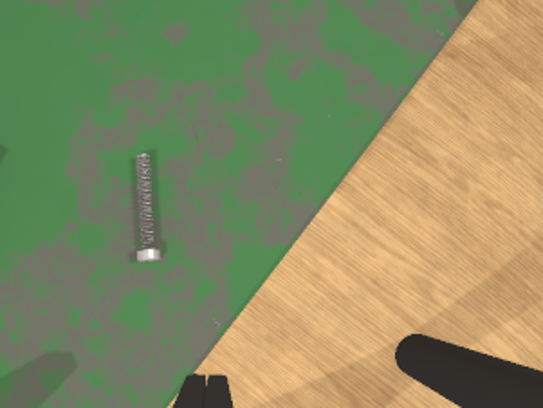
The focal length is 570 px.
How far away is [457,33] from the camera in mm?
1229

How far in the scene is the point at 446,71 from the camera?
1215 mm

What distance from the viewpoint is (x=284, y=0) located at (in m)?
0.246

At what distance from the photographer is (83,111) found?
0.779ft

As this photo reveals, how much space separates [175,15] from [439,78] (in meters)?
1.071

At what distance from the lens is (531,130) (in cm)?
120.2

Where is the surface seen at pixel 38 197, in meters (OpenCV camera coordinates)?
(-0.100, -0.004, 0.232)

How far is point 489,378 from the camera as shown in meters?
0.662

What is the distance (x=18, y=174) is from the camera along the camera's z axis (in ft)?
0.764

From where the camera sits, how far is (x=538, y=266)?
116.0 centimetres

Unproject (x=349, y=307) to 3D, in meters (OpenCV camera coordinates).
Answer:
(0.159, 0.211, 1.138)
